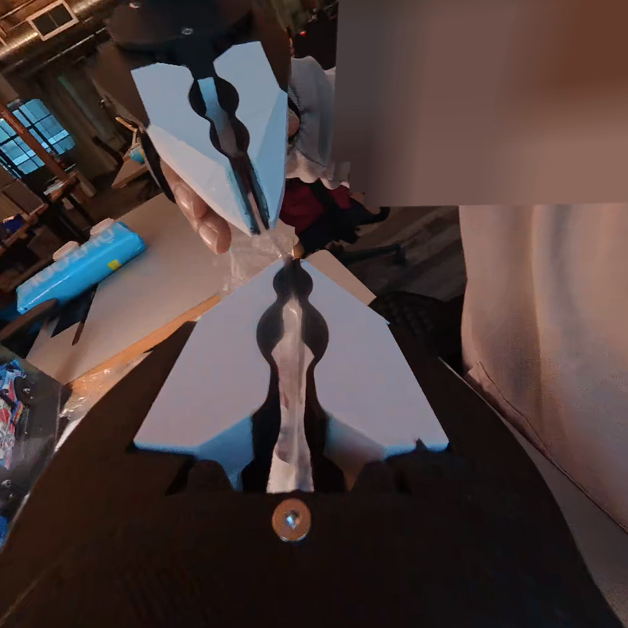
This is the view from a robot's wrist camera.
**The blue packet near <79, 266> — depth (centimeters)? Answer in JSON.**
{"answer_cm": 94.1}

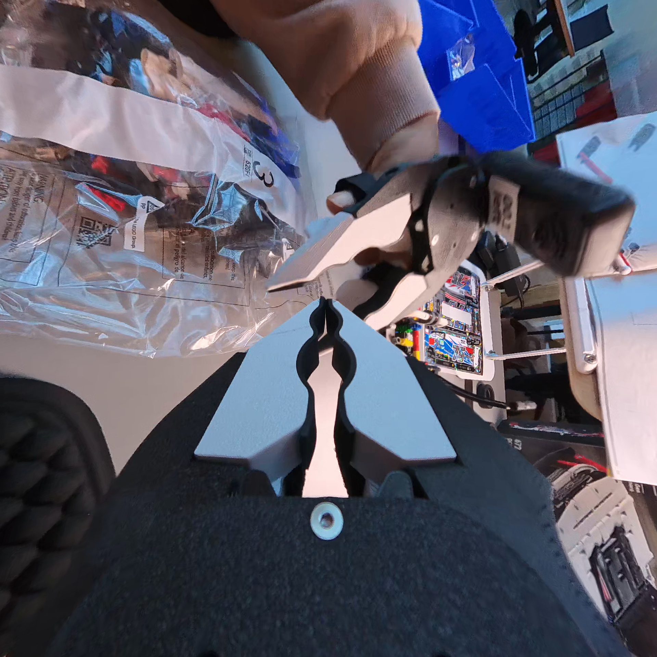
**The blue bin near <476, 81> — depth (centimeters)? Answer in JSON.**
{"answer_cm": 47.7}

